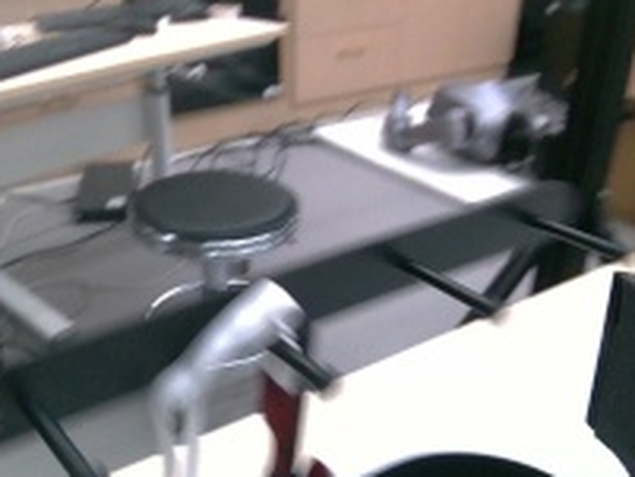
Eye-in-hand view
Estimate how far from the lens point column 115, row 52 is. ~1.43 m.
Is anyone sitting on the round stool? No, it is unoccupied.
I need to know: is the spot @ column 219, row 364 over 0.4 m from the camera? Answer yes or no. No.
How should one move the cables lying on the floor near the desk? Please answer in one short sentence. Lift them gently without pulling on their connections.
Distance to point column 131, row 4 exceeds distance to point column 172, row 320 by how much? ~1.63 m.
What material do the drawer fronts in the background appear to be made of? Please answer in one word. Wood
